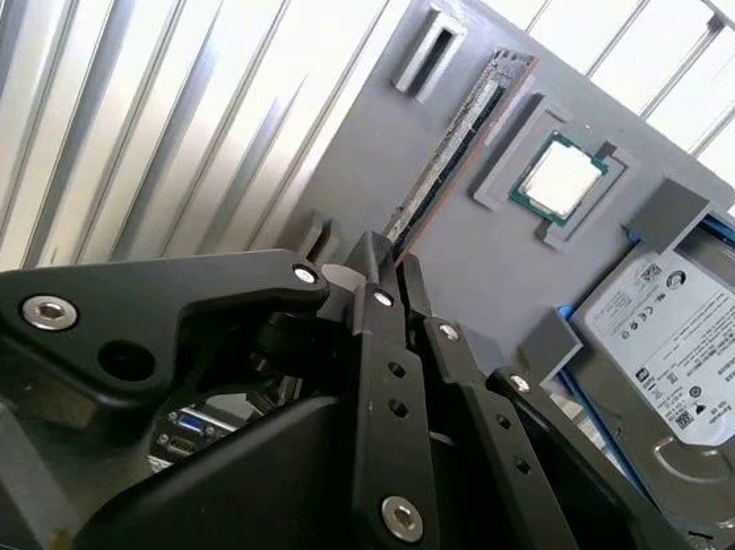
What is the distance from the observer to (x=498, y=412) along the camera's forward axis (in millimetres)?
94

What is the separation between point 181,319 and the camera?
78mm

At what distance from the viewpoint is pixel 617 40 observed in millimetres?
249

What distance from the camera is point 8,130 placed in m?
0.25

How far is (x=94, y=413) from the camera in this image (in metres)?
0.06

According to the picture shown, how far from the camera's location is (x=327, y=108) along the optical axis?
0.838 feet

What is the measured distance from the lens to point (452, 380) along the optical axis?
10.5 cm

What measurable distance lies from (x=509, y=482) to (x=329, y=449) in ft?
0.09

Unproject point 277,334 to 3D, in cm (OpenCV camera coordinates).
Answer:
(-1.8, 1.2, 10.4)

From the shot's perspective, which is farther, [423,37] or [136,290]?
[423,37]

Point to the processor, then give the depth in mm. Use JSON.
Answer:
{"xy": [560, 179], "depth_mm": 261}

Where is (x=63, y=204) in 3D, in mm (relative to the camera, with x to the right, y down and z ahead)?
(-160, -37, 271)

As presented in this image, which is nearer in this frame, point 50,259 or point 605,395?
point 605,395

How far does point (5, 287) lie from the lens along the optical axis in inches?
2.54

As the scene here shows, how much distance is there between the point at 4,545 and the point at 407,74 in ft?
0.83

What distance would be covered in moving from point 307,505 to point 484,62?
0.23 m

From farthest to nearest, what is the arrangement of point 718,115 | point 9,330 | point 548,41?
point 718,115 > point 548,41 > point 9,330

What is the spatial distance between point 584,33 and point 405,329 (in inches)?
8.10
